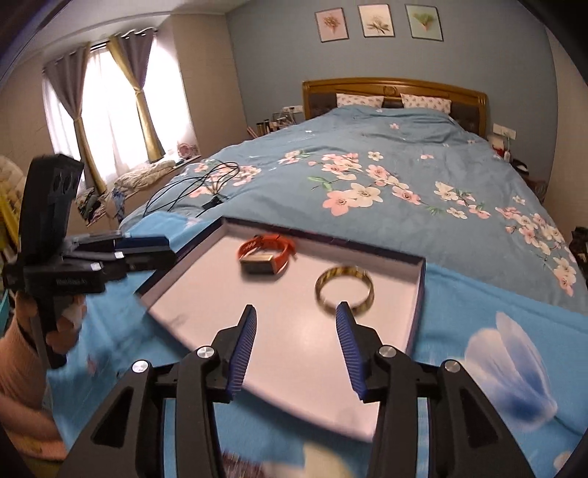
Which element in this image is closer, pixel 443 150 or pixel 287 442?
pixel 287 442

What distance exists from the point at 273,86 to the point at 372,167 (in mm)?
2227

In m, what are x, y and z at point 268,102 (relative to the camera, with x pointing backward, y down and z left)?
(-2.244, -1.827, 0.317)

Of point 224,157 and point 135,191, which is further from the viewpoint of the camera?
point 135,191

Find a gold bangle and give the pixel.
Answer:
(345, 290)

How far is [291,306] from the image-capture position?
232 millimetres

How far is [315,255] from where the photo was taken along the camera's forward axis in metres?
0.284

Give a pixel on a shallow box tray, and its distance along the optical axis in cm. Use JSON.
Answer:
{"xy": [206, 293], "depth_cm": 26.2}

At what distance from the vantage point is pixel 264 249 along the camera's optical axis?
12.24 inches

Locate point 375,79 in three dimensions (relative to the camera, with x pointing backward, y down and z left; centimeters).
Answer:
(-149.6, -158.9, -72.3)

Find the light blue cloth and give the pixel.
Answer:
(494, 352)

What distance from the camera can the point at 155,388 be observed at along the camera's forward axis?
60mm

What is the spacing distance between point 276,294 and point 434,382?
0.659 ft

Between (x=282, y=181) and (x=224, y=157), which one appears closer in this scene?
(x=282, y=181)

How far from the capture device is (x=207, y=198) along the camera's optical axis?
2.491ft

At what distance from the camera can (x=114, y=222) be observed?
1.576m

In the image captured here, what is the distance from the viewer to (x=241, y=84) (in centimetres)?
222.1

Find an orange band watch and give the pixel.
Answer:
(266, 253)

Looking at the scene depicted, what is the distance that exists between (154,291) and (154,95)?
267.9cm

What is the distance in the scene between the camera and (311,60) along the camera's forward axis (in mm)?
1676

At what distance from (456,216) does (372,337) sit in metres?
0.532
